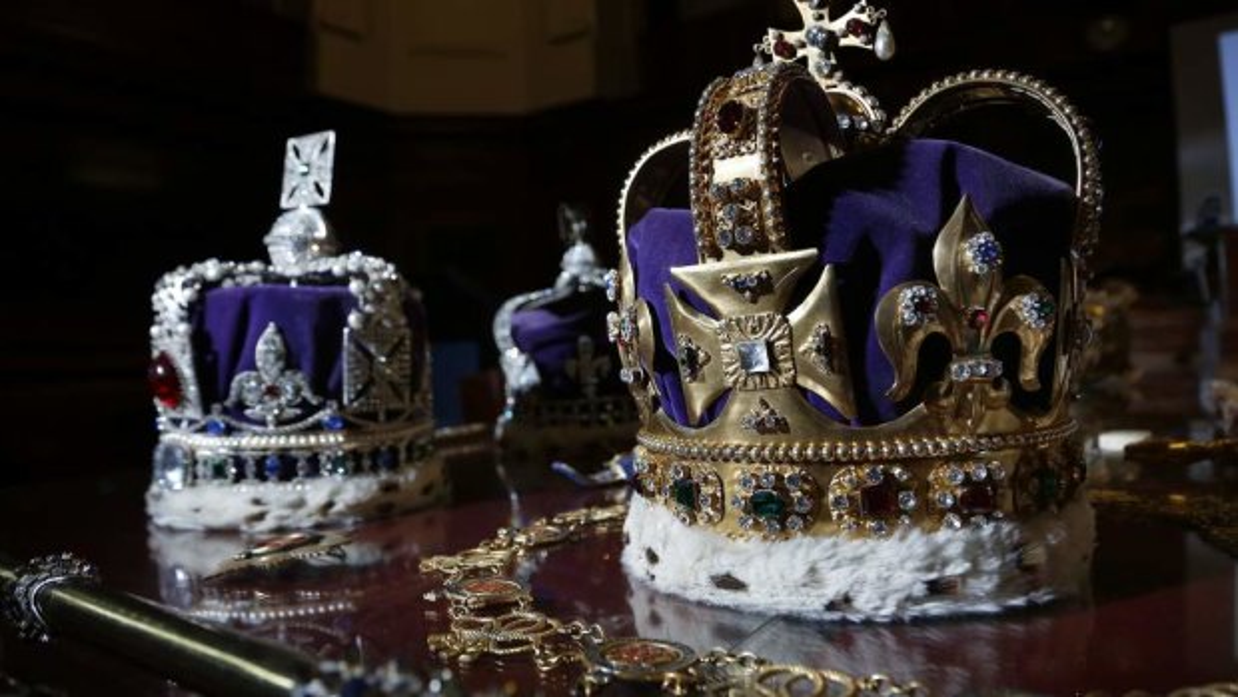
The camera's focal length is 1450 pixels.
What's the as-the-crow-flies distance from the gold band of crown near 863,492 to the purple velvet cap near 875,252 in mm? Roughly is fine. Leave out the unit.
113

How far is the gold band of crown near 863,492 from me, looking through this camera in mm? Roughly is fine. Leave out the unit.
682

Is the silver cross finial near 300,202 nearer the camera than the purple velvet cap near 875,252 is?
no

Give the depth of the fleur-de-lis ornament near 967,316 relative to the camera. Use mm. Roughly is fine. Leave out the unit.
680

What is the depth value of the replica crown near 290,376 in mm? Roughly is fine. Leave out the unit.
961

Range to the crown base rim near 298,500 in mm? Roughly is fine. Leave out the unit.
943

Where along the depth axis is the point at 909,320, counting from the camera in mm? Roughly is fine. Leave out the unit.
672

Depth to the point at 879,404, please. Use mm. Roughly is fine. Leave out the unit.
688

